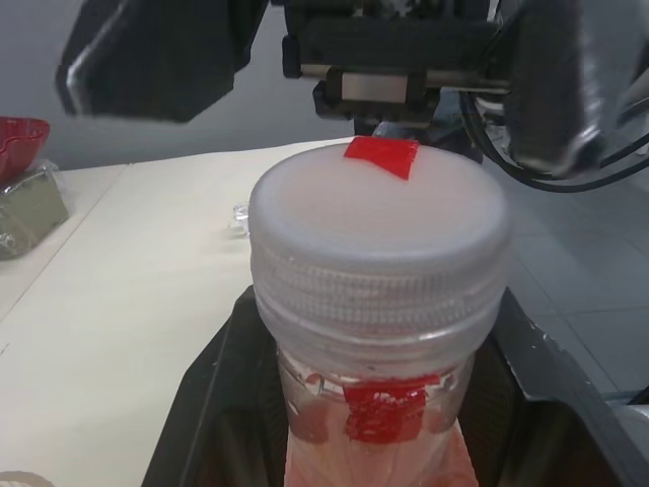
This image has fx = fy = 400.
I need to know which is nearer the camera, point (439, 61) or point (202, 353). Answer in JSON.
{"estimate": "point (202, 353)"}
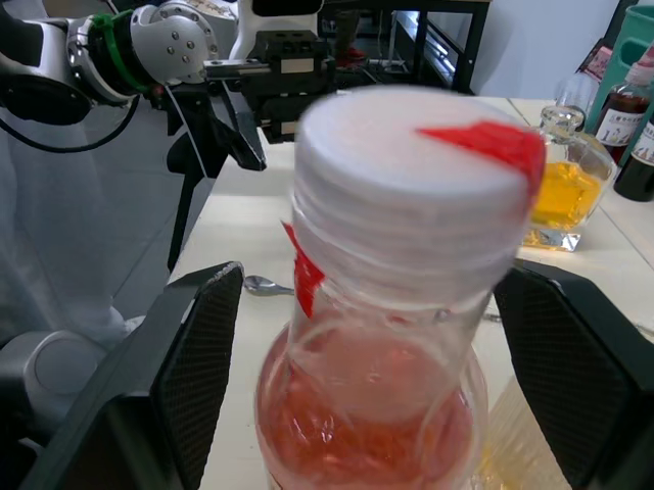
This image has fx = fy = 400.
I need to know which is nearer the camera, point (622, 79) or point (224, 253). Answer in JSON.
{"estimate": "point (224, 253)"}
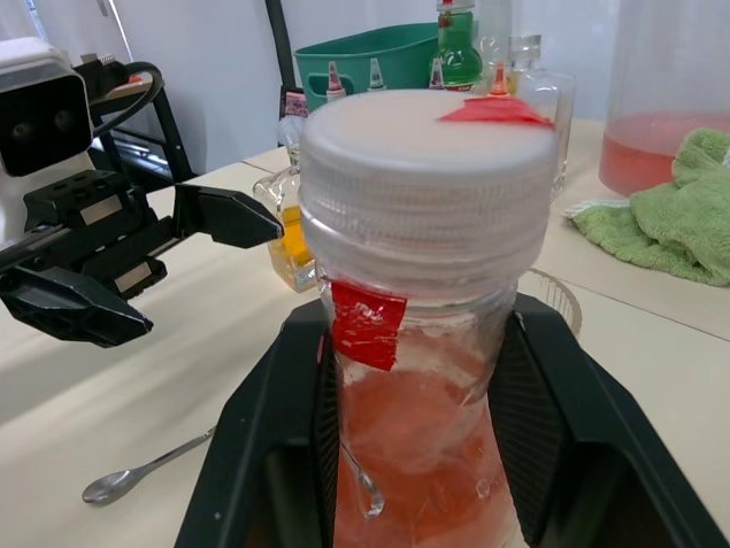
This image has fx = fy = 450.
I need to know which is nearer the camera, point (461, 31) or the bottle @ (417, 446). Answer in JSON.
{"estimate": "bottle @ (417, 446)"}
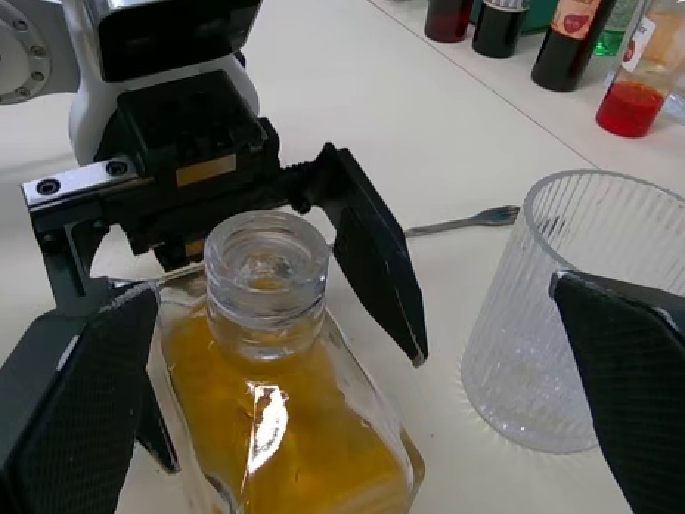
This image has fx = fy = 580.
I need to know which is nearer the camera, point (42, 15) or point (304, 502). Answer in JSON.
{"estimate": "point (304, 502)"}
